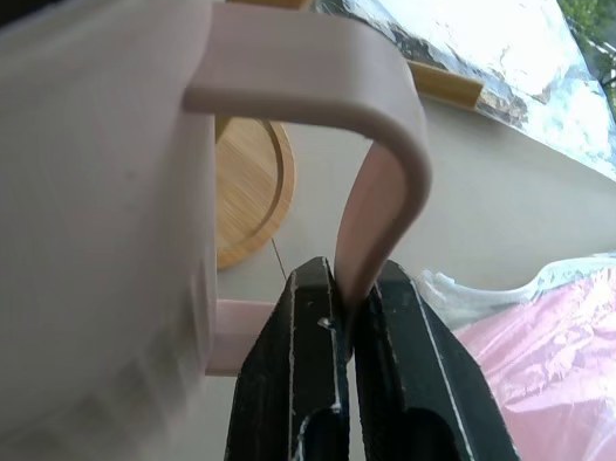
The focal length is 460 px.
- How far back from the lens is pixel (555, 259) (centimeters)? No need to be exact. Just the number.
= 36
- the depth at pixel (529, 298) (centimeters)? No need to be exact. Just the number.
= 33
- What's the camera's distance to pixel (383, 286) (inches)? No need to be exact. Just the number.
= 3
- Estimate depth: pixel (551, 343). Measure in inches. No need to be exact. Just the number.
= 13
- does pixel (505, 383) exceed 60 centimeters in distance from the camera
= No
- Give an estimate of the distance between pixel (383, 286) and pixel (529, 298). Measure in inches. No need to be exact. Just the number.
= 12
